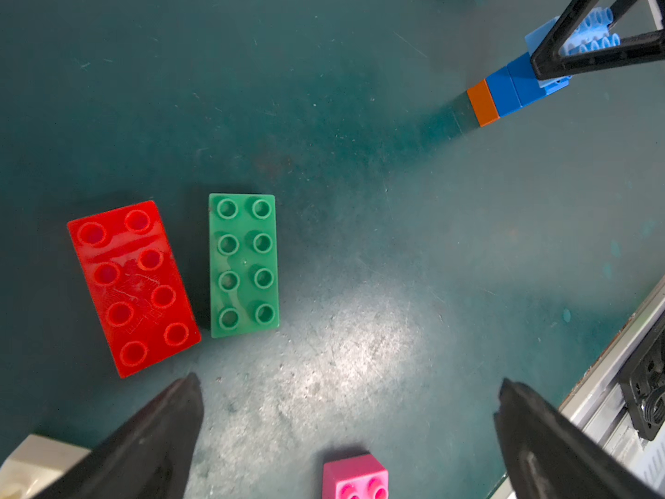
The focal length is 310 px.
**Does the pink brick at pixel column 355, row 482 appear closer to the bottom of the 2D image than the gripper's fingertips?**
Yes.

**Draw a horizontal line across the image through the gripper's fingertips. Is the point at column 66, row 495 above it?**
No.

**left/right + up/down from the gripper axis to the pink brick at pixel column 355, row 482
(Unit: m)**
It's 0.002 m right and 0.095 m down.

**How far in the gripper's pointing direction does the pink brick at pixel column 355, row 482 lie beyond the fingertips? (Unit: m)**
Roughly 0.025 m.

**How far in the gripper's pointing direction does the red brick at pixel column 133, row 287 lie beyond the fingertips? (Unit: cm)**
The red brick at pixel column 133, row 287 is 4.5 cm ahead.

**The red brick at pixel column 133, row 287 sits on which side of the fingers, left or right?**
It's left for the red brick at pixel column 133, row 287.

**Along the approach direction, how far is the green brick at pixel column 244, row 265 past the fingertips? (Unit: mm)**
64 mm more.

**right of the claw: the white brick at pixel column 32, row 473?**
no

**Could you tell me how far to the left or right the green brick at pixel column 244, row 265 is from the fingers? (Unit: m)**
Just about 0.052 m left.

